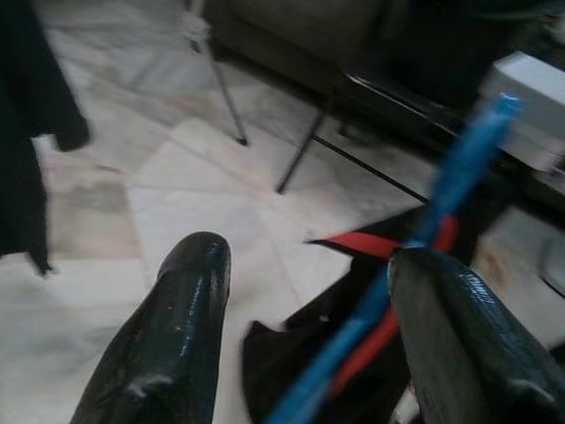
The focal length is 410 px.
In camera coordinates, the point at 402,93 has a depth of 842 mm.
Seen from the camera, of the point at 8,277 and the point at 62,97 the further one is the point at 8,277.
Seen from the camera, the point at 43,185 lies at a depth of 577 mm.
Along the camera's viewing axis, the point at 257,308 is 903 mm out.
As the crow flies, the point at 43,185 to the point at 213,352 is 610 mm.
Along the camera's viewing axis, the point at 213,352 is 72 mm out.
From the viewpoint of this photo, the point at 37,170 is 551 mm away.
